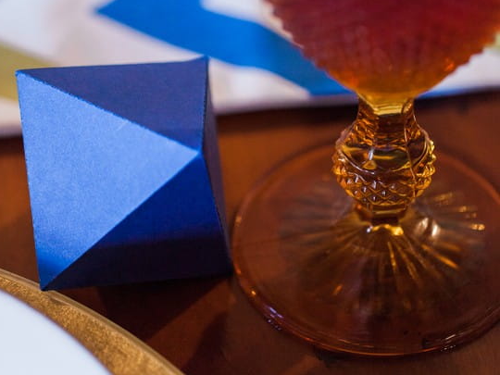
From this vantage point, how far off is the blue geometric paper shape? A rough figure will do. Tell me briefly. It's 17 inches away.
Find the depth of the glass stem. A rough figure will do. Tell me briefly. Depth: 18 inches.
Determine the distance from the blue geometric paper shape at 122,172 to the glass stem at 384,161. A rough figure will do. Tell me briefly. ~3 inches
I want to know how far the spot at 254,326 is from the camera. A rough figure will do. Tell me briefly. Close to 18 inches.
